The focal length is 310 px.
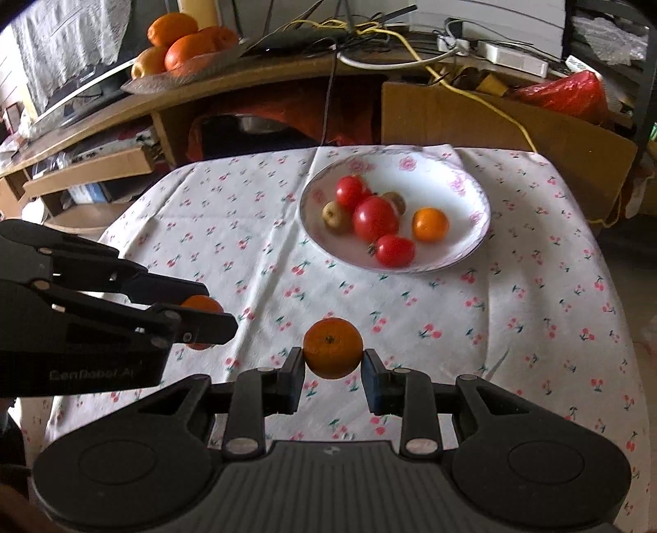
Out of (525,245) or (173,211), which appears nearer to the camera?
(525,245)

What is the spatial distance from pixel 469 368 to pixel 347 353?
118mm

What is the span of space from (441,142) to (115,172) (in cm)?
59.5

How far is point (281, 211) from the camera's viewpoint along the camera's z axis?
0.33 metres

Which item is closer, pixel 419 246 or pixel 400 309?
pixel 400 309

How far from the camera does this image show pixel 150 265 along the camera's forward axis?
1.005 feet

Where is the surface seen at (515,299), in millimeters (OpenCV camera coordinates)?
(150, 12, 217)

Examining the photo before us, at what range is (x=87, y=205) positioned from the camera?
71.1cm

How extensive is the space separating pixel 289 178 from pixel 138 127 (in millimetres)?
404

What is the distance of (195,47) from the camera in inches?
12.68

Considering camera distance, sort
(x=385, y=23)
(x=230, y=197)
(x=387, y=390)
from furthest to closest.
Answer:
1. (x=385, y=23)
2. (x=230, y=197)
3. (x=387, y=390)

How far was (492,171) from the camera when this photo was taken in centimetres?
32.8

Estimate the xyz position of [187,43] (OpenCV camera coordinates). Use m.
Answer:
(-0.216, -0.364, 0.314)

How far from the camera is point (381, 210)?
0.812ft

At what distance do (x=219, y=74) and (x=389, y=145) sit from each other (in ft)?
0.95

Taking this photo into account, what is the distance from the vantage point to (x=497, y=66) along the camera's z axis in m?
0.36

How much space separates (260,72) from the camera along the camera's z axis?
355mm

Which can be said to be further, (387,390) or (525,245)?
(525,245)

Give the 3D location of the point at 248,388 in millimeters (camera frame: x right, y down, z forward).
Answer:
(-24, 30, 82)

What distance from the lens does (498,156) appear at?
0.34 m

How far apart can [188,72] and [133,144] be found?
19.5 cm

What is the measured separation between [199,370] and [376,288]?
0.16 m

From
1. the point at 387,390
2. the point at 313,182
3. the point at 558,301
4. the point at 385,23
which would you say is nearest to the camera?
the point at 387,390
